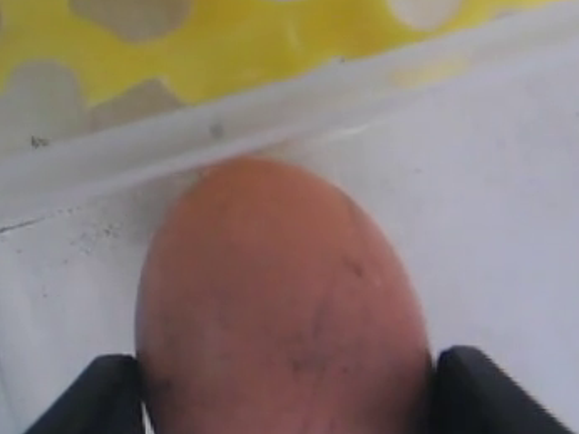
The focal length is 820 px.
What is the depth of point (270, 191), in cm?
11.7
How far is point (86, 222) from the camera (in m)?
0.15
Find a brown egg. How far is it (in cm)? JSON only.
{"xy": [283, 354], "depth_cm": 10.7}
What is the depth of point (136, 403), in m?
0.11
